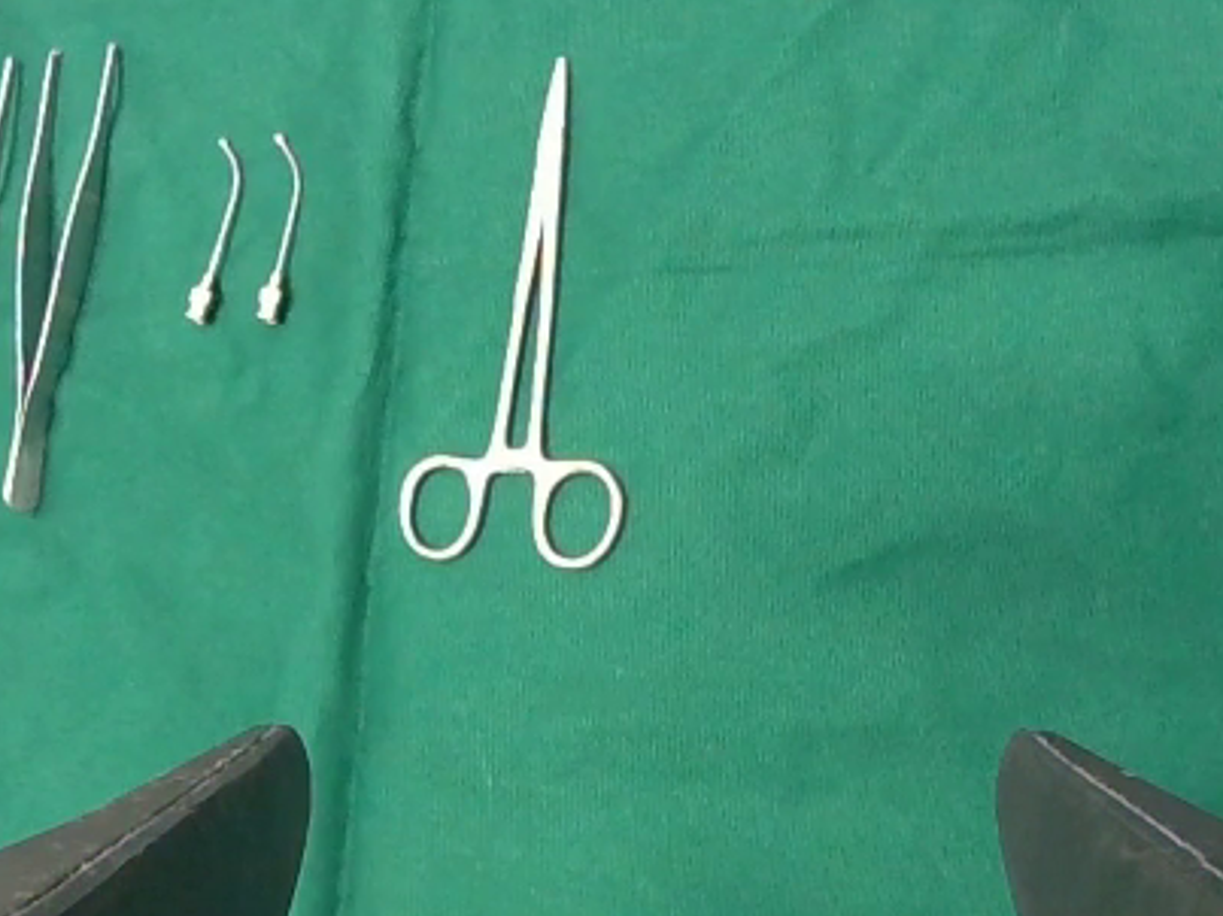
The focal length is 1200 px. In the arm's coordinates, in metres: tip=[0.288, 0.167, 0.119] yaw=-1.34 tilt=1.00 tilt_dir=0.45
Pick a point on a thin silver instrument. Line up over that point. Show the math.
Thin silver instrument: pixel (514, 456)
Where the gripper would land: (810, 724)
Offset right in the picture ~ -0.071 m
Offset up in the picture ~ 0.063 m
Picture right, in the arm's axes = (cos(yaw), sin(yaw)) = (cos(-1.34), sin(-1.34)) = (0.229, -0.973)
Picture up, in the arm's axes = (-sin(yaw), cos(yaw)) = (0.973, 0.229)
Move = offset right * picture right + offset up * picture up = -0.071 * (0.229, -0.973) + 0.063 * (0.973, 0.229) = (0.045, 0.084) m
Goal = tip + move = (0.288, 0.167) + (0.045, 0.084) = (0.333, 0.251) m
Distance to move = sqrt(0.045**2 + 0.084**2) = 0.095 m
Lined up before moving (within 0.02 m)? 0.095 >= 0.02, so no
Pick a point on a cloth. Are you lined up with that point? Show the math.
Cloth: pixel (1094, 326)
Where the gripper would land: (810, 724)
Offset right in the picture ~ 0.061 m
Offset up in the picture ~ 0.084 m
Picture right, in the arm's axes = (cos(yaw), sin(yaw)) = (cos(-1.34), sin(-1.34)) = (0.229, -0.973)
Picture up, in the arm's axes = (-sin(yaw), cos(yaw)) = (0.973, 0.229)
Move = offset right * picture right + offset up * picture up = 0.061 * (0.229, -0.973) + 0.084 * (0.973, 0.229) = (0.096, -0.040) m
Goal = tip + move = (0.288, 0.167) + (0.096, -0.040) = (0.384, 0.127) m
Distance to move = sqrt(0.096**2 + (-0.040)**2) = 0.104 m
Lined up (within 0.02 m)? 0.104 >= 0.02, so no
